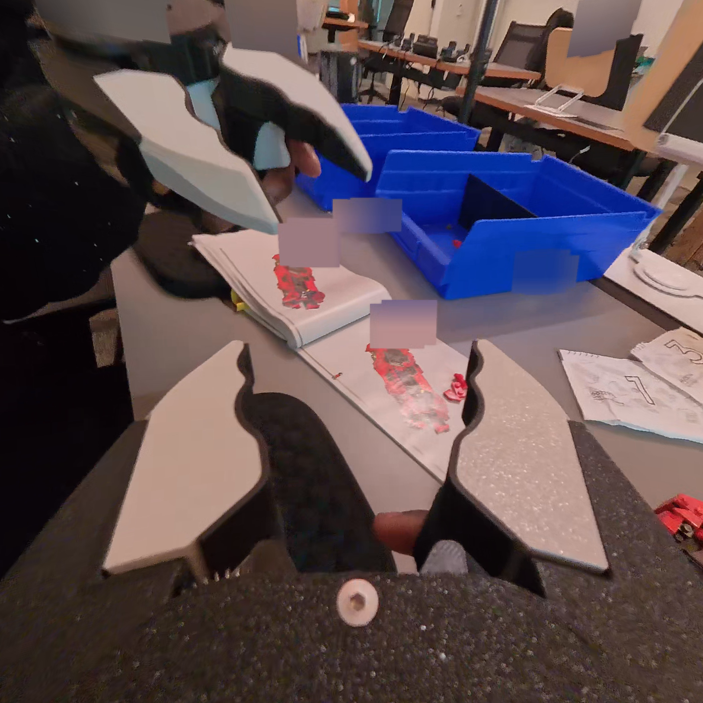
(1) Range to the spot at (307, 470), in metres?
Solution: 0.224 metres
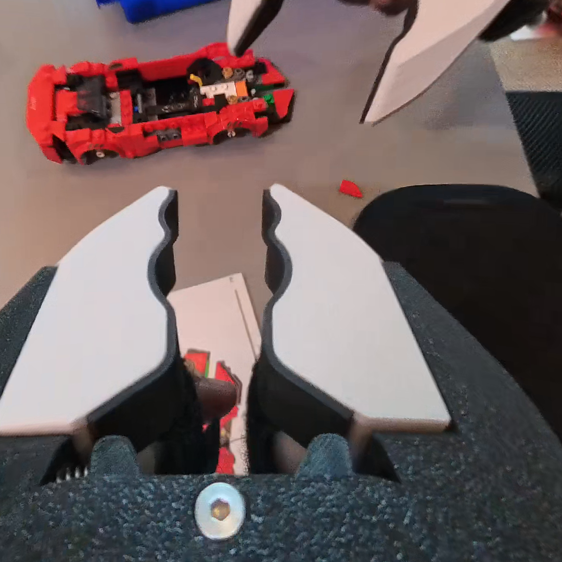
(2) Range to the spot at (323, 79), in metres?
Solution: 0.294 metres
